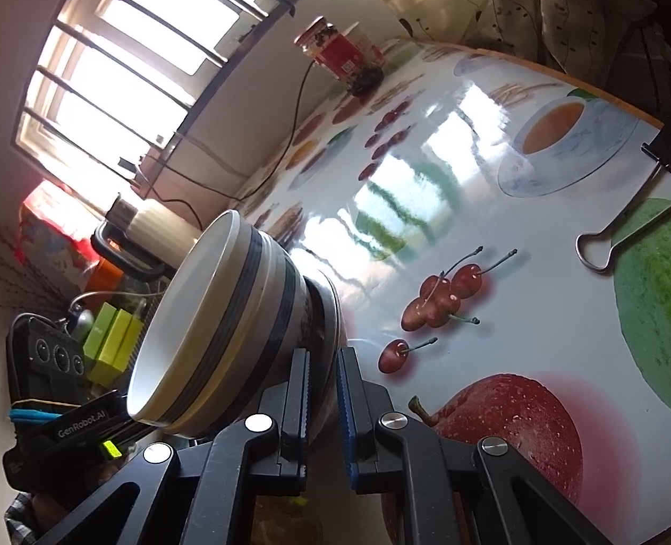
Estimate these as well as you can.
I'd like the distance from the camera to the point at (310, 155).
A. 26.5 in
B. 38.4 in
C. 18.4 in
C.
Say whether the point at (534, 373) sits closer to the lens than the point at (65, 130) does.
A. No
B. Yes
B.
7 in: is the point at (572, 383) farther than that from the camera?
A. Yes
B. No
B.
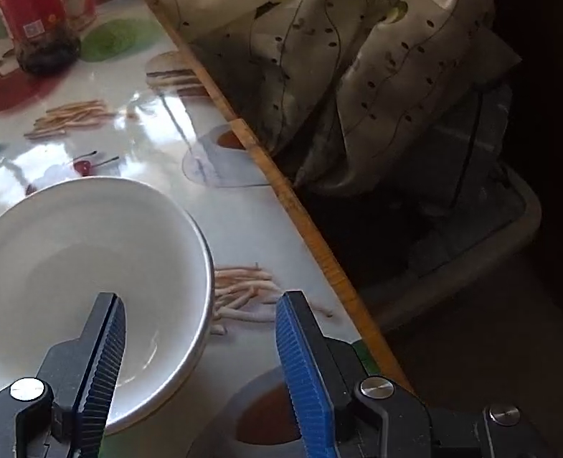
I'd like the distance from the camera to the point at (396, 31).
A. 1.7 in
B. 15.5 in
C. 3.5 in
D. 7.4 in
B.
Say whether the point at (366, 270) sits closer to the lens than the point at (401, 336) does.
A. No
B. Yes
B.
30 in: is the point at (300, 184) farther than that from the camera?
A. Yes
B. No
B.
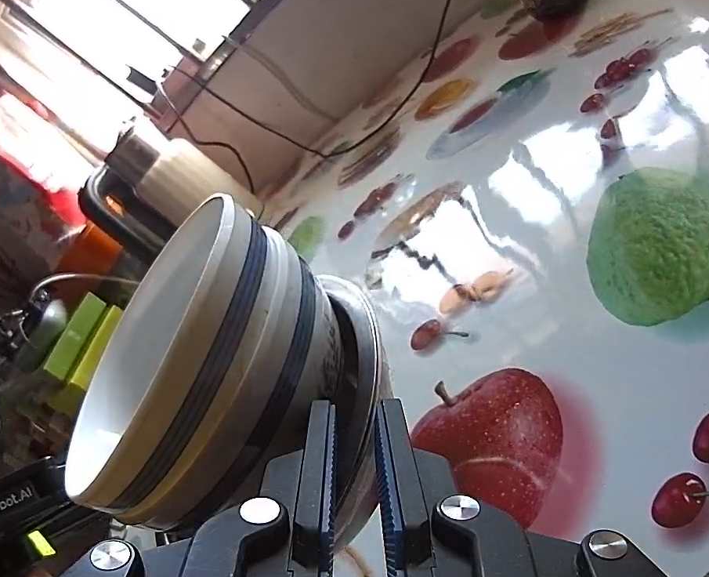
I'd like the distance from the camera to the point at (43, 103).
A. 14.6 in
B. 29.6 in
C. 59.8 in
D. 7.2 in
B.
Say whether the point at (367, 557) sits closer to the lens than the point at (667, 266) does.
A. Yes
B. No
B.
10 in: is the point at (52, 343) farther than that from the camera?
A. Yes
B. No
A.
